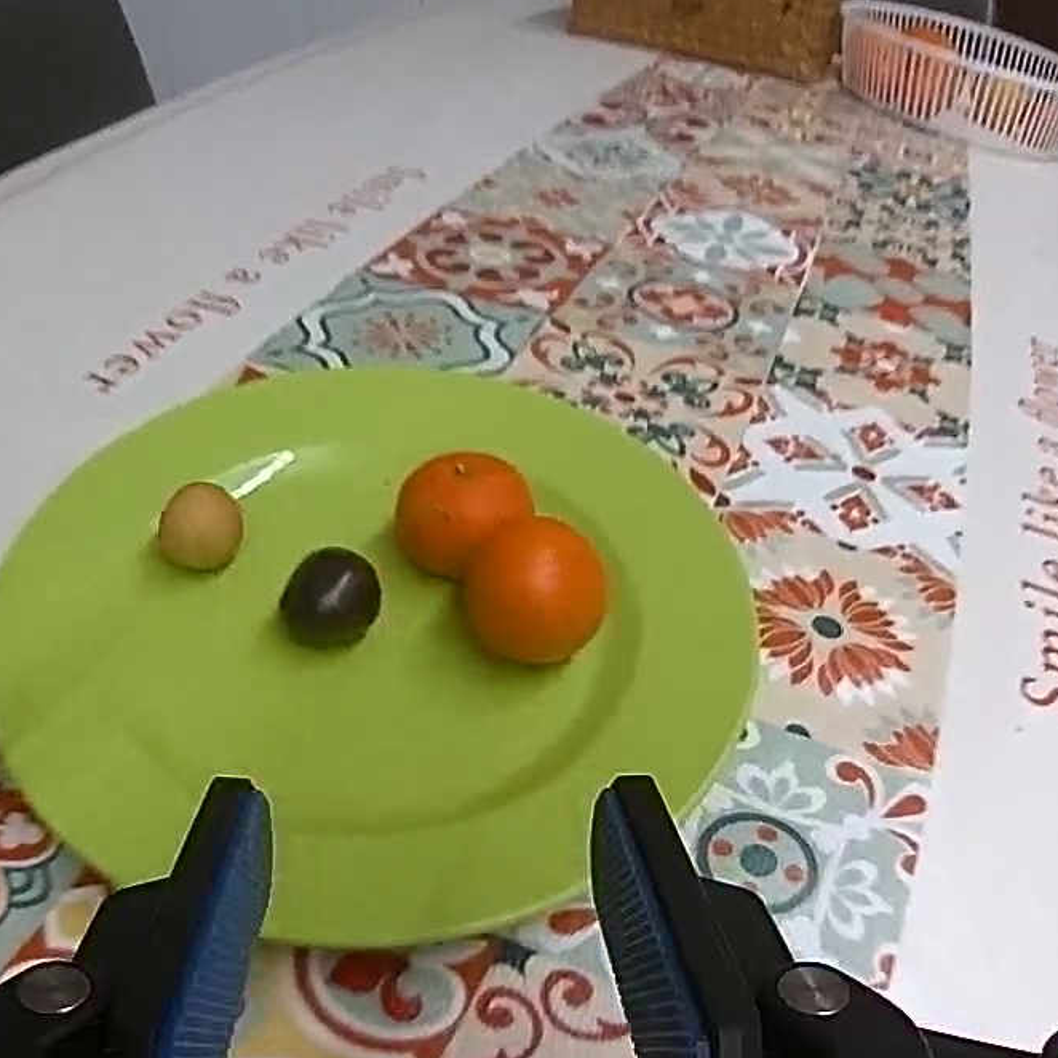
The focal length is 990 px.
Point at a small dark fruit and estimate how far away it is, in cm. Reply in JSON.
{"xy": [333, 595], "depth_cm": 27.0}
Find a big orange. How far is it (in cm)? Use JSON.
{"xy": [537, 595], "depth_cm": 25.7}
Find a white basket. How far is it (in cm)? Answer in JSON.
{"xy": [980, 82], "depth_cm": 67.8}
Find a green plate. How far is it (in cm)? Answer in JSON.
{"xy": [430, 775], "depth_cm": 24.8}
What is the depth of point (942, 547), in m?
0.324
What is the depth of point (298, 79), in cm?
74.2
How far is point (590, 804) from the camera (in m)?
0.230
